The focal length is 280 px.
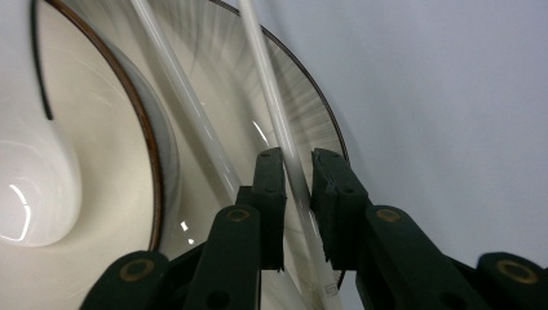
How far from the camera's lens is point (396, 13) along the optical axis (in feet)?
0.46

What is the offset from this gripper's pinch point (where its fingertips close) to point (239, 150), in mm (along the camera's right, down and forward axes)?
(-22, -8, -4)

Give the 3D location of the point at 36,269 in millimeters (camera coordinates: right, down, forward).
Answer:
(-85, 41, 100)

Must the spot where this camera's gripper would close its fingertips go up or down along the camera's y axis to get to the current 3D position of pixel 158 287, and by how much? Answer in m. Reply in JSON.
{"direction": "down", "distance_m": 0.018}

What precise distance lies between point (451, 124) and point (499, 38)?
0.166ft

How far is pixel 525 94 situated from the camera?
5.80 inches

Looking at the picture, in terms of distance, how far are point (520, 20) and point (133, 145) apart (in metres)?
0.19

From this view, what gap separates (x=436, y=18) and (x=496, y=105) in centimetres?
5.6

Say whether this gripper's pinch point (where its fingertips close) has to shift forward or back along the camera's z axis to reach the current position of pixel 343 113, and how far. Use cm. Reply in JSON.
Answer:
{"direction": "forward", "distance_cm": 2.9}

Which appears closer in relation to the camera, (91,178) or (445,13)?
(91,178)

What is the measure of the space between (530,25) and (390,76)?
0.08m

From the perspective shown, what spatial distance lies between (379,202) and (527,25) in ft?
0.39

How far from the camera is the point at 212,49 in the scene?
3.80 inches

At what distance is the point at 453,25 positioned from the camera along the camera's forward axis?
0.14 m

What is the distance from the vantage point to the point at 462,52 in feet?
0.47

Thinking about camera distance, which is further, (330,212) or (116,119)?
(116,119)

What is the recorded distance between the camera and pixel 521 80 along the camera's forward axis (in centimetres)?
14.7

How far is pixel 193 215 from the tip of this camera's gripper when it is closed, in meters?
0.04

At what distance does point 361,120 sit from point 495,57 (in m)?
0.08

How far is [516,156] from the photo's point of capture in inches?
5.89

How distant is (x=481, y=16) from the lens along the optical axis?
143 millimetres

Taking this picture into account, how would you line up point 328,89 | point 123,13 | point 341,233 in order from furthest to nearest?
point 328,89, point 123,13, point 341,233

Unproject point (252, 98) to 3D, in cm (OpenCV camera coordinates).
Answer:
(-0.8, -2.0, 10.2)

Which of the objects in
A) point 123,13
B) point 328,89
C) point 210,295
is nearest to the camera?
point 210,295

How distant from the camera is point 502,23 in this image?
0.472 ft

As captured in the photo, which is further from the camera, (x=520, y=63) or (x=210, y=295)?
(x=520, y=63)

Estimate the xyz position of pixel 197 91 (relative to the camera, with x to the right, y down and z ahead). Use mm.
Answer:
(-28, -23, 102)
